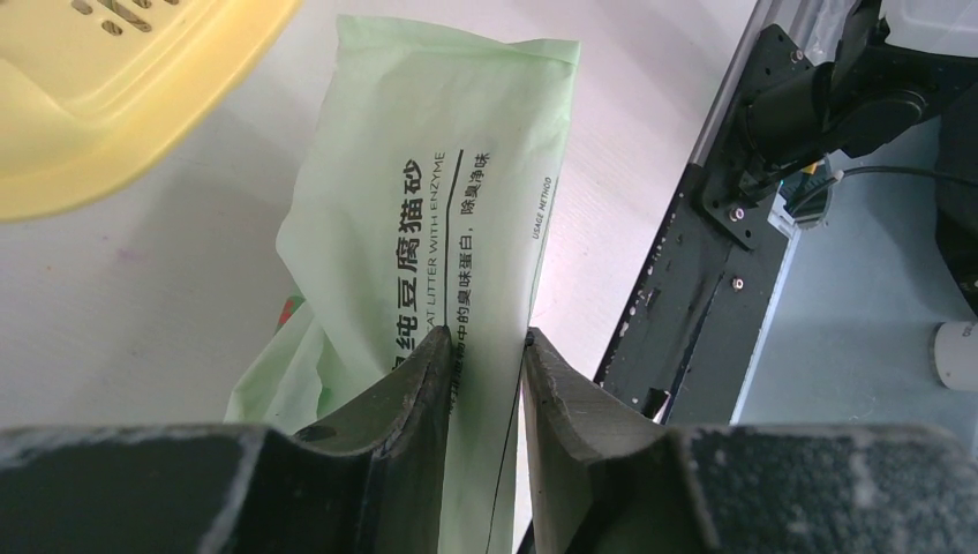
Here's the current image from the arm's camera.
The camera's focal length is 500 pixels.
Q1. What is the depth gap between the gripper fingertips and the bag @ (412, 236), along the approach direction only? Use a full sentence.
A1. For the fingertips to be even with the bag, the arm must advance 2.4cm.

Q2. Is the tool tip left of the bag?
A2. nope

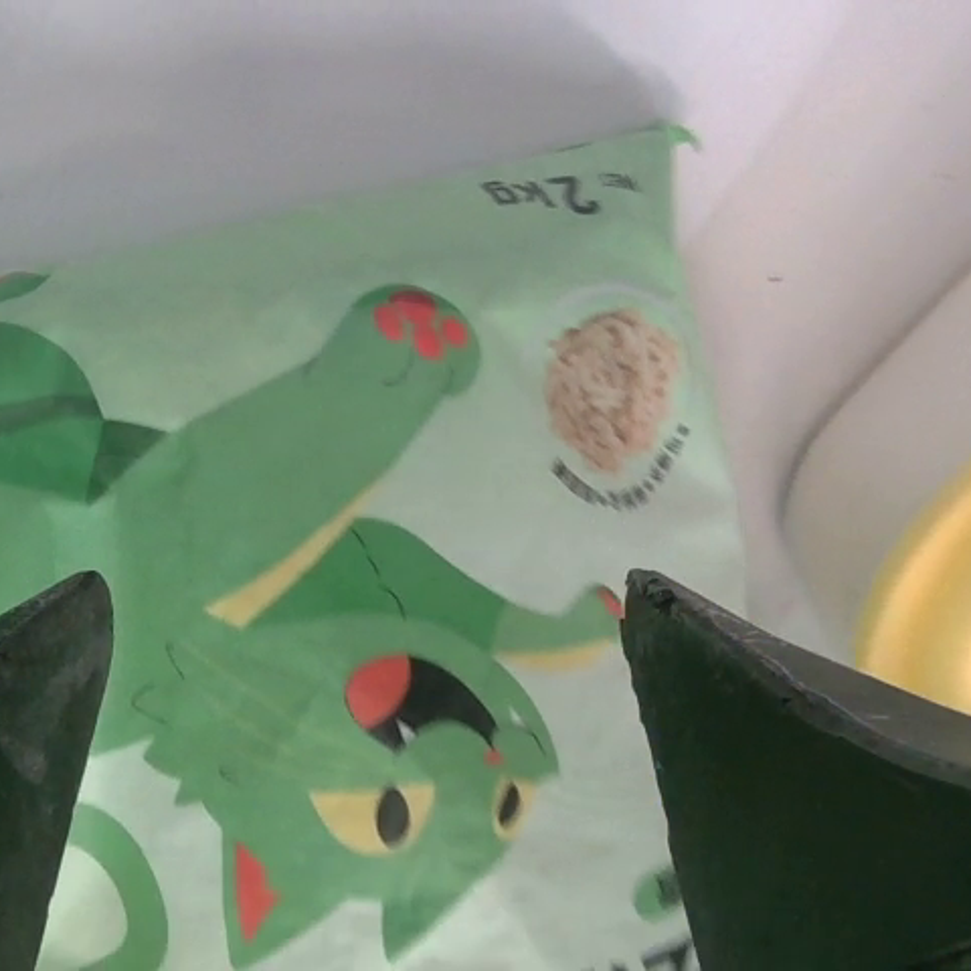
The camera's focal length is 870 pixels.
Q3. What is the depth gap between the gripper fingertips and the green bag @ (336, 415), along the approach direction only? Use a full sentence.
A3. For the fingertips to be even with the green bag, the arm must advance 3.9cm.

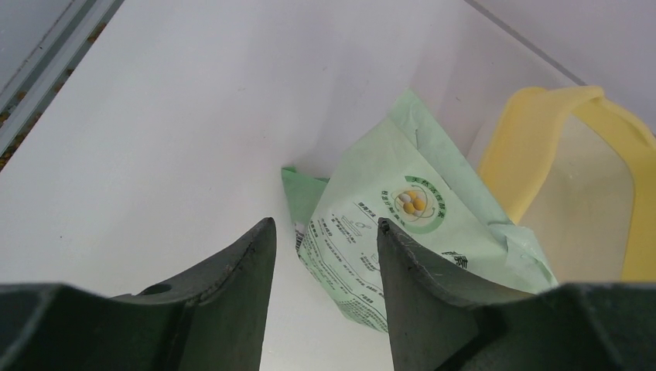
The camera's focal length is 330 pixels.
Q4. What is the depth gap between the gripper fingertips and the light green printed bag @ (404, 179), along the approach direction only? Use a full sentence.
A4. For the fingertips to be even with the light green printed bag, the arm must advance 6.7cm.

